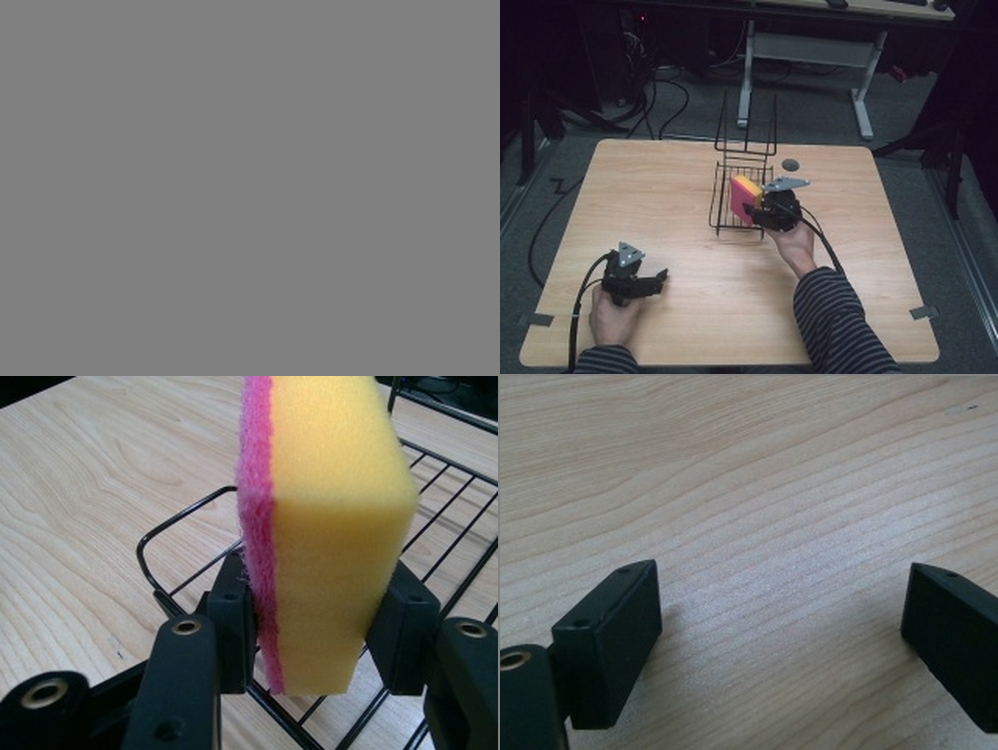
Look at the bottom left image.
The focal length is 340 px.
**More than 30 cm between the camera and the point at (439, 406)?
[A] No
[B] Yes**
[A] No

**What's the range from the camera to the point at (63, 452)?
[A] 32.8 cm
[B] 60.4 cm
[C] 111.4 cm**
[A] 32.8 cm

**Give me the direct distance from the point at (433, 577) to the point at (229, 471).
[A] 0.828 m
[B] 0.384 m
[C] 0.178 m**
[C] 0.178 m

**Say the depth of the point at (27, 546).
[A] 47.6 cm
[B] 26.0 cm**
[B] 26.0 cm

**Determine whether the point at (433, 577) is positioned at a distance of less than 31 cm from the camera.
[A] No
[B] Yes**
[B] Yes

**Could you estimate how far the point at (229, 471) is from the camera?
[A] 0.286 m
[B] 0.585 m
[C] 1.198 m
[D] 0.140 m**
[A] 0.286 m

